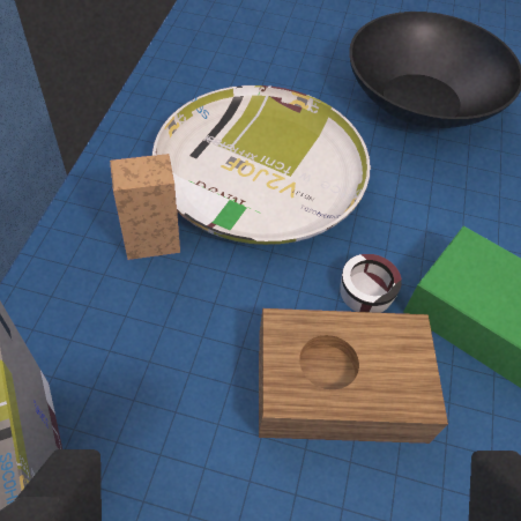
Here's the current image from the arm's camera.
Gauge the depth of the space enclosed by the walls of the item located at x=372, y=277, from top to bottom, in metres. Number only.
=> 0.01
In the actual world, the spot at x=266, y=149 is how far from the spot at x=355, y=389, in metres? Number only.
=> 0.19
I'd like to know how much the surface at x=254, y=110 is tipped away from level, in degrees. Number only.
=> 24
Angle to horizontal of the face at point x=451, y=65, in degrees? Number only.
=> 39
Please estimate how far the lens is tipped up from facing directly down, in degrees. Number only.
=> 36
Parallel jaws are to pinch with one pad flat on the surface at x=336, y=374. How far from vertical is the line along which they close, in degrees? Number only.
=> 0
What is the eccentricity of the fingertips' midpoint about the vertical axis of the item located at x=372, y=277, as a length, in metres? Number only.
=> 0.17
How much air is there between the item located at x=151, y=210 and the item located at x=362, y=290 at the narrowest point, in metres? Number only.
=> 0.10
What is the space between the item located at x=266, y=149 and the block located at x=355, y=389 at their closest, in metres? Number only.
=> 0.05
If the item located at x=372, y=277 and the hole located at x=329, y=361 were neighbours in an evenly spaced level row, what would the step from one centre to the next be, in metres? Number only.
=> 0.07
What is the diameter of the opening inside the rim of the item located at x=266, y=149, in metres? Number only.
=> 0.14
